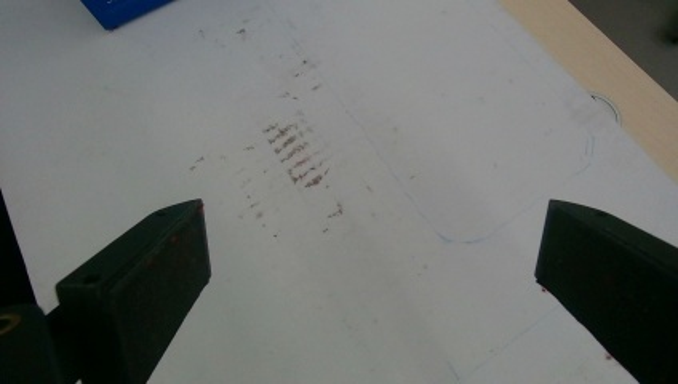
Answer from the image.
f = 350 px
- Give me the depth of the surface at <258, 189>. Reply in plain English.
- Close to 0.301 meters.
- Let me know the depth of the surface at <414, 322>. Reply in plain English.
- The camera is 0.268 meters from the surface at <414, 322>.
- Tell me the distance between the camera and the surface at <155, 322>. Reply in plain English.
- About 0.069 meters from the camera.
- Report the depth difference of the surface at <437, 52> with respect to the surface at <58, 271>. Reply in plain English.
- by 0.063 meters
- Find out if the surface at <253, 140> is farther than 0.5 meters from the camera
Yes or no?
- No
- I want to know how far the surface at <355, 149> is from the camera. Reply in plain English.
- Close to 0.312 meters.
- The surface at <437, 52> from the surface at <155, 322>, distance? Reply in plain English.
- Looks like 0.348 meters.
